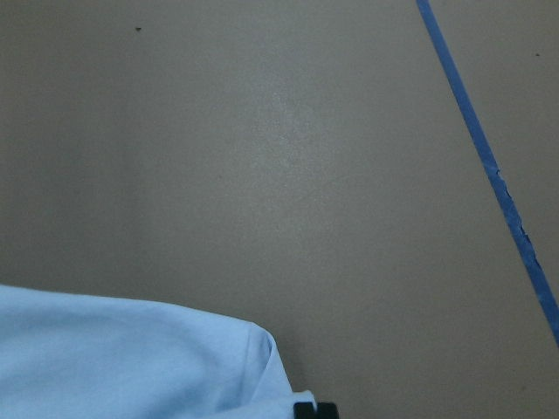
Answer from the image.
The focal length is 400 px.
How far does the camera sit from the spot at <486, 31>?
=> 0.311m
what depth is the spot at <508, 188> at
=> 0.261m
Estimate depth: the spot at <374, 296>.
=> 0.227m
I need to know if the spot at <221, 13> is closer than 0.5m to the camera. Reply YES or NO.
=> YES
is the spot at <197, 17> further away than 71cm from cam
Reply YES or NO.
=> NO
